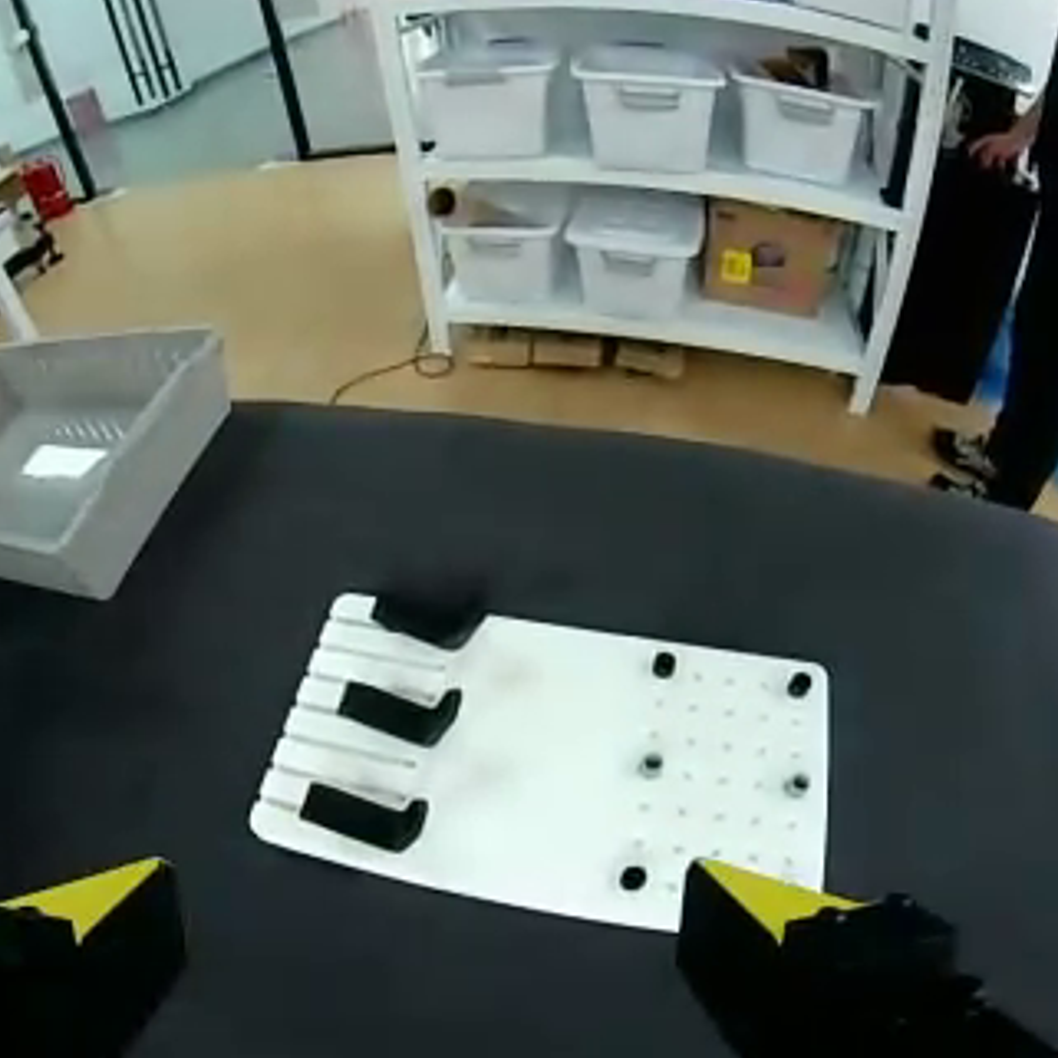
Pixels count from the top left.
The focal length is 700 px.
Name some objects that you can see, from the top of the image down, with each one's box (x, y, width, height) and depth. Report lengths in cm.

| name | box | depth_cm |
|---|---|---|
| white storage bin | [419, 40, 141, 118] | 113.0 |
| white storage bin | [573, 43, 152, 128] | 103.7 |
| white storage bin | [732, 69, 141, 116] | 102.7 |
| white metal shelf | [419, 132, 484, 99] | 121.4 |
| white storage bin | [442, 185, 128, 118] | 147.8 |
| white storage bin | [567, 188, 138, 132] | 135.6 |
| brown cardboard box | [702, 201, 145, 115] | 138.0 |
| white metal shelf | [445, 270, 419, 106] | 144.9 |
| white pegboard | [250, 593, 581, 340] | 34.5 |
| black plastic part | [372, 593, 116, 56] | 37.8 |
| black plastic part | [339, 682, 122, 66] | 35.5 |
| black plastic part | [300, 784, 128, 70] | 32.7 |

